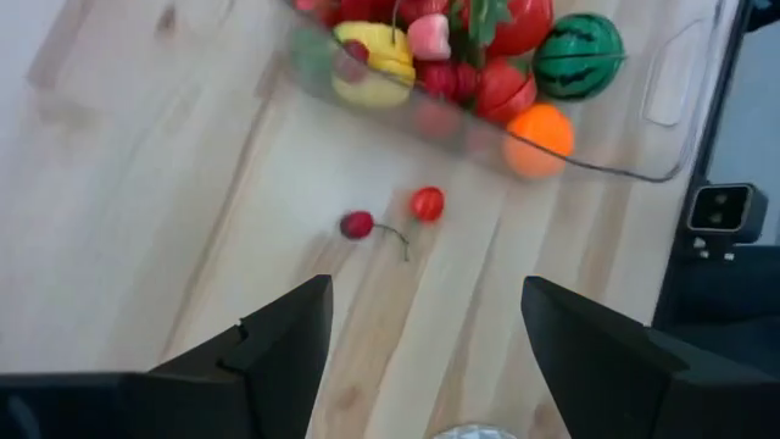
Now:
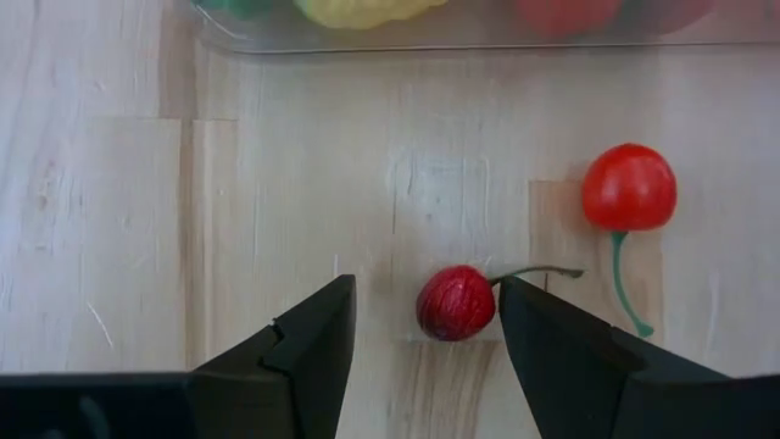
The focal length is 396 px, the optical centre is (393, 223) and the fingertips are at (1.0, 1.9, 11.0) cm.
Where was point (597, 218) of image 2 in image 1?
[412, 212]
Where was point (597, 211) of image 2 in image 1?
[413, 210]
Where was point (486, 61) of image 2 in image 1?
[397, 135]
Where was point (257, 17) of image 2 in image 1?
[313, 78]
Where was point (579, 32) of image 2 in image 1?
[433, 140]
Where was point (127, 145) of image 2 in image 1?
[234, 102]
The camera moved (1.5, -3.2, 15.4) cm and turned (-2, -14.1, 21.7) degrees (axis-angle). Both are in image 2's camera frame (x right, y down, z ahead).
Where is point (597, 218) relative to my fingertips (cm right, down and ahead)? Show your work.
In image 1: (412, 212)
Lens distortion: small
Corrected for the turn = (412, 212) rotated by (2, 14.1, -21.7) degrees = (502, 172)
Parallax in x = 502 − 597 = -95 px
Pixels from centre = 502 − 393 = 109 px
Depth = (focal length × move right − pixels from centre × move ahead) ÷ parallax = (396 × 1.5 − 109 × 15.4) ÷ (-95) = (594 − 1678.6) ÷ (-95) = -1084.6 ÷ (-95) = 11.4 cm
Right of the camera = (x − centre x) × depth ÷ focal length = (597 − 393) × 11.4 ÷ 396 = 5.9 cm
Down from the camera = (y − centre y) × depth ÷ focal length = (218 − 223) × 11.4 ÷ 396 = -0.1 cm
Offset = (right, down, depth) − fingertips = (5.9, -0.1, 11.4) − (1.0, 1.9, 11.0) = (4.9, -2.0, 0.4) cm
Between the fingers? maybe
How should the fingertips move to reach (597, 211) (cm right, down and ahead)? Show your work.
In image 1: (413, 210)
Lens distortion: small
Corrected for the turn = (413, 210) rotated by (2, 14.1, -21.7) degrees = (502, 170)
Parallax in x = 502 − 597 = -95 px
Pixels from centre = 502 − 393 = 109 px
Depth = (focal length × move right − pixels from centre × move ahead) ÷ parallax = (396 × 1.5 − 109 × 15.4) ÷ (-95) = (594 − 1678.6) ÷ (-95) = -1084.6 ÷ (-95) = 11.4 cm
Right of the camera = (x − centre x) × depth ÷ focal length = (597 − 393) × 11.4 ÷ 396 = 5.9 cm
Down from the camera = (y − centre y) × depth ÷ focal length = (211 − 223) × 11.4 ÷ 396 = -0.3 cm
Offset = (right, down, depth) − fingertips = (5.9, -0.3, 11.4) − (1.0, 1.9, 11.0) = (4.9, -2.2, 0.4) cm
Between the fingers? no
